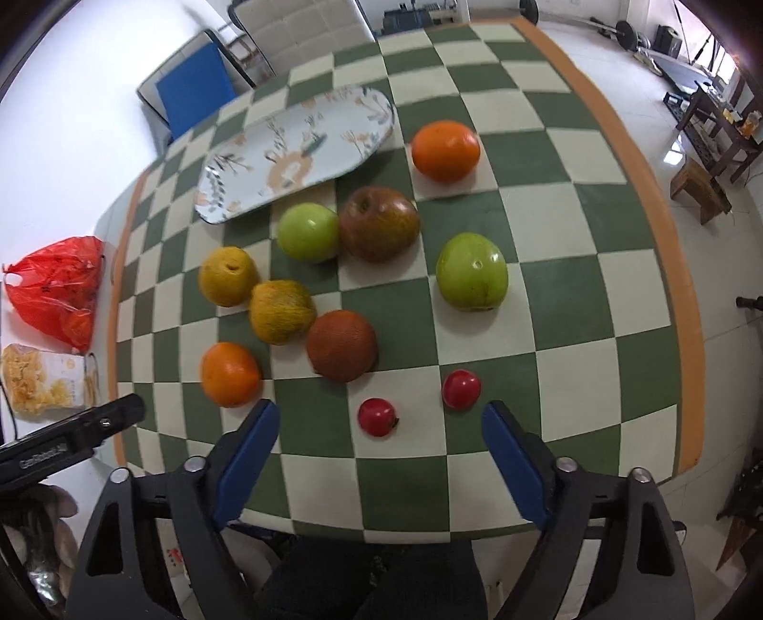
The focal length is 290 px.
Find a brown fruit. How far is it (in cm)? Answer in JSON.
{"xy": [341, 352], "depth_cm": 20.3}
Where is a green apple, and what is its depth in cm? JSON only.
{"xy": [471, 272], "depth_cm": 18.5}
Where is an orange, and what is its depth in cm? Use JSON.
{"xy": [446, 150], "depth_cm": 20.4}
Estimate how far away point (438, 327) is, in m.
0.228
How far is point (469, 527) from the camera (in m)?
0.196
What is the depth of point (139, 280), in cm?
36.9
